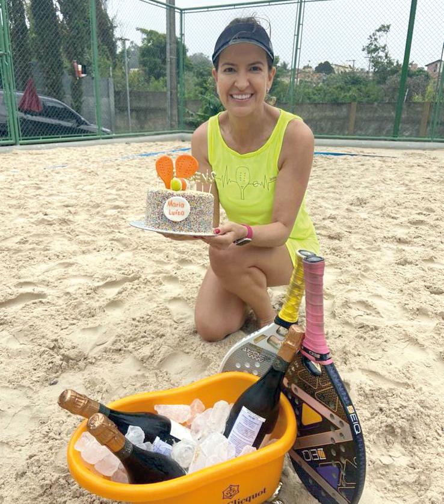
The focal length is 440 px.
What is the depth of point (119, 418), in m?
1.25
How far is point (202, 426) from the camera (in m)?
1.33
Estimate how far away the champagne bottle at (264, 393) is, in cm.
121.4
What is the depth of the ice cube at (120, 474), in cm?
116.1
